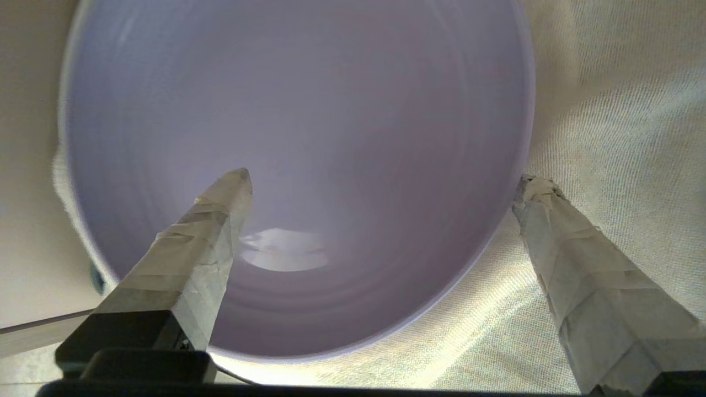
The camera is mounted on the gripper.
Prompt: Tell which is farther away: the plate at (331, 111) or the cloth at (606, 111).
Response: Looks like the plate.

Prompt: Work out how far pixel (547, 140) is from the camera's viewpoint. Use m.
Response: Maybe 0.118m.

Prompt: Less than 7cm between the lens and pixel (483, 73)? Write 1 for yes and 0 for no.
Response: 0

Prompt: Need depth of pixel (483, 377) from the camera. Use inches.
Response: The depth is 5.1in.

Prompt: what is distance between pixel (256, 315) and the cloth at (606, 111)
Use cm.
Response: The distance is about 14.7cm.

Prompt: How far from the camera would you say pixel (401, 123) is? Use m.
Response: 0.145m or so.

